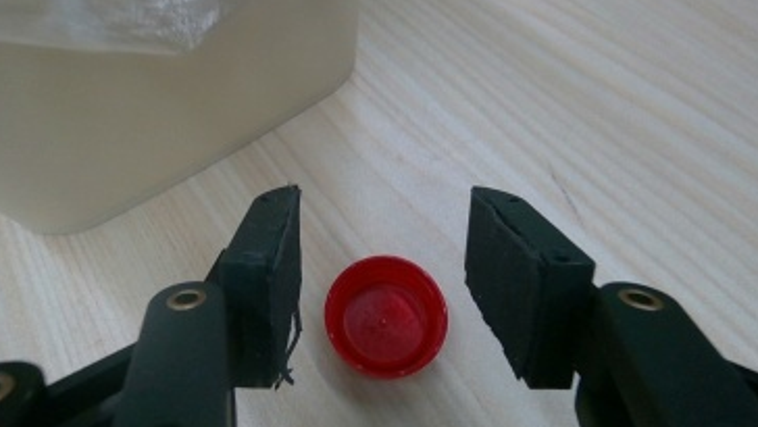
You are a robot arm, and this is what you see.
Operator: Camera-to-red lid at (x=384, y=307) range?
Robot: 0.130 m
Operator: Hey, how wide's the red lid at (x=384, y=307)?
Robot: 0.033 m
